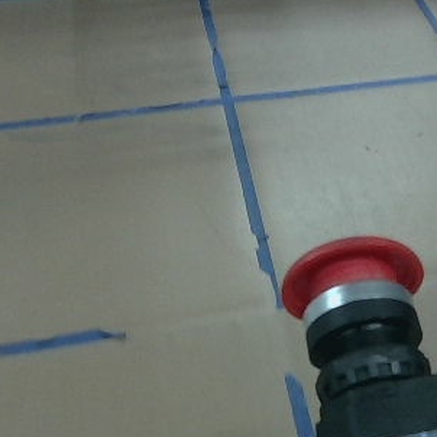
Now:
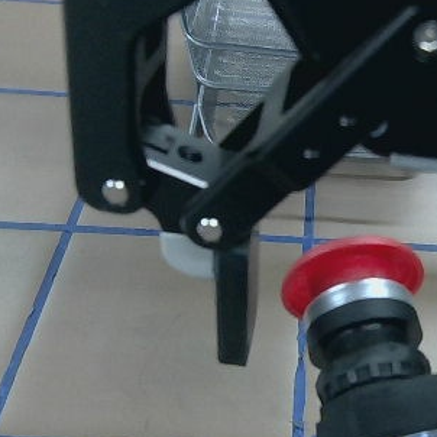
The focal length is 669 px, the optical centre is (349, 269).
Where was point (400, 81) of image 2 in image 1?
out of view
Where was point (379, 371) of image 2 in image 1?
moved
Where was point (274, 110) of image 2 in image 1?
out of view
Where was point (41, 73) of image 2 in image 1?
out of view
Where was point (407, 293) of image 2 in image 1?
moved
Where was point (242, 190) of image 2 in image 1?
moved
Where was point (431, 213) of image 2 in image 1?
out of view
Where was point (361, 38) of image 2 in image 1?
out of view
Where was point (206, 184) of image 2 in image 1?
out of view
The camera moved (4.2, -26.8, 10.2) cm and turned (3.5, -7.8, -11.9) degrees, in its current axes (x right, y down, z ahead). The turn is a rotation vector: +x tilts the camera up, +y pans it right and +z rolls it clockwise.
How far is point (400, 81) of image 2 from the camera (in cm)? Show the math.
Match in image 1: out of view, so can't triangulate
Estimated depth ≈ 11.5 cm
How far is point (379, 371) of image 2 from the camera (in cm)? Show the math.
Match in image 1: it moved, so can't triangulate
Estimated depth ≈ 15.9 cm
